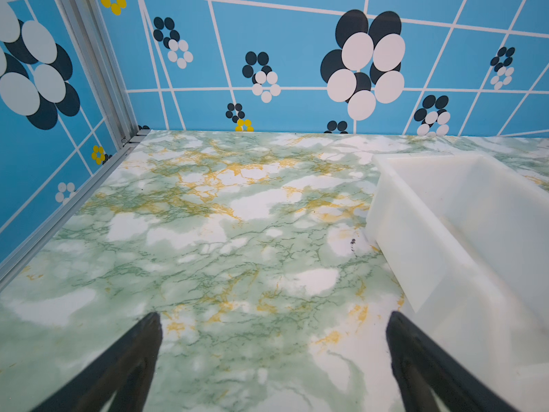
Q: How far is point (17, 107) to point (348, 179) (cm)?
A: roughly 43.8 cm
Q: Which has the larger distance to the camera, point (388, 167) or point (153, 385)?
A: point (388, 167)
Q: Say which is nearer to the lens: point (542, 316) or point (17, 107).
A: point (542, 316)
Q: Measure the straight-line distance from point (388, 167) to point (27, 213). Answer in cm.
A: roughly 43.8 cm
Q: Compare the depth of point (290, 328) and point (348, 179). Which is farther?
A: point (348, 179)
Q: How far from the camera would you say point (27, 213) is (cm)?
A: roughly 29.7 cm
